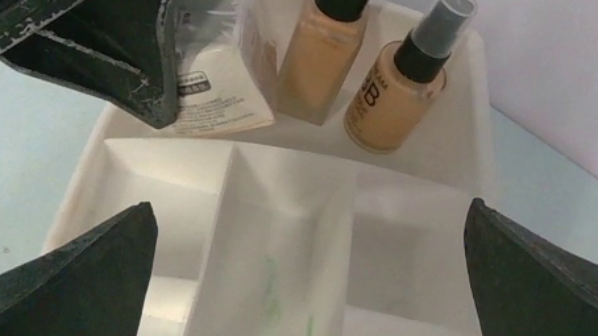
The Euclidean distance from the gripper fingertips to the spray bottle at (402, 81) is 0.141 m.
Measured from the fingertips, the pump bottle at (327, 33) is 0.132 m away.
